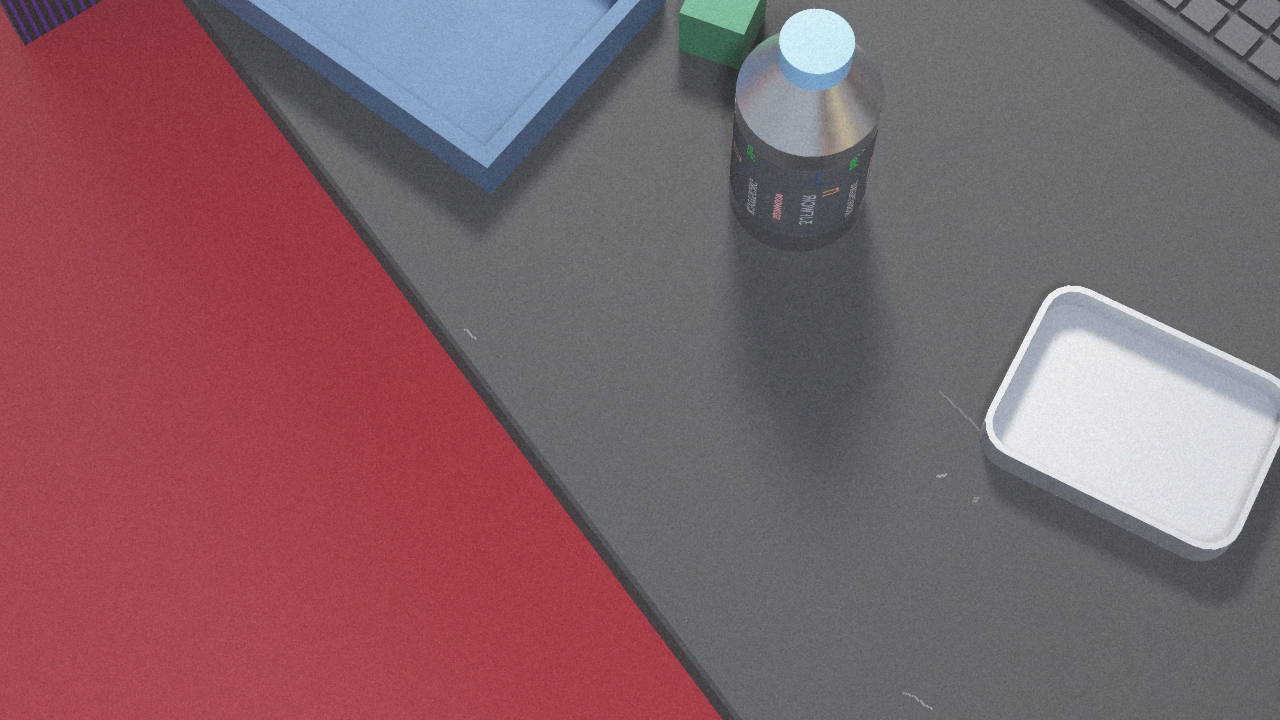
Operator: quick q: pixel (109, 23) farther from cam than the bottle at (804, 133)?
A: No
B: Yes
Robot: B: Yes
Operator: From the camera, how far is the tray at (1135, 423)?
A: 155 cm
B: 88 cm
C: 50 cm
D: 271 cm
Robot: B: 88 cm
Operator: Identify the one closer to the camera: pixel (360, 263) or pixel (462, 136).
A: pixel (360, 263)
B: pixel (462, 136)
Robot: B: pixel (462, 136)
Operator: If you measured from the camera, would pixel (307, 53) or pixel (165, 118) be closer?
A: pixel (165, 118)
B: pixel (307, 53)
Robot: B: pixel (307, 53)
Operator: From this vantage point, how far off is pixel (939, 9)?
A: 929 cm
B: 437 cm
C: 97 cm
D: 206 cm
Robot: C: 97 cm
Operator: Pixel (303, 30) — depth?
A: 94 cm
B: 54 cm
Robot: A: 94 cm
